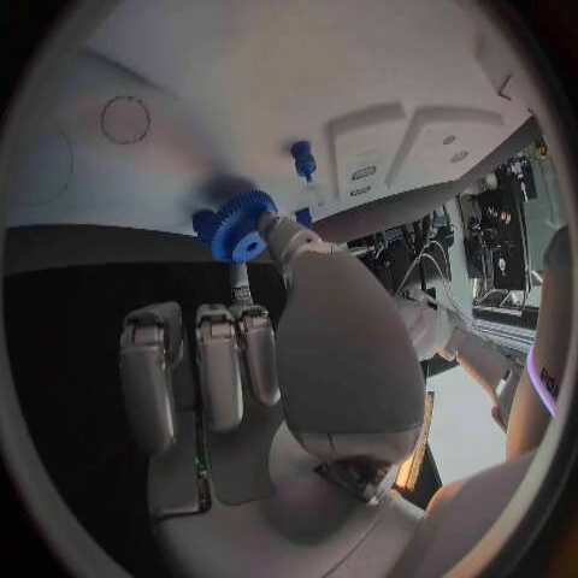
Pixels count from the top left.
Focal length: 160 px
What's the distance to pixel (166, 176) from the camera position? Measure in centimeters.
I'd estimate 7.7 cm.

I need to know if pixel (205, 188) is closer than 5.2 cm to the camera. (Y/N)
N.

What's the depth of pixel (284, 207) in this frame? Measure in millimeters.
Its depth is about 184 mm.

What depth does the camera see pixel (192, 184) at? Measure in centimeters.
Around 9.6 cm.

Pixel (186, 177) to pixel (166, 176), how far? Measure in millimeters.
approx 13 mm

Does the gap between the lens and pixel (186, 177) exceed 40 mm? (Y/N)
Y.

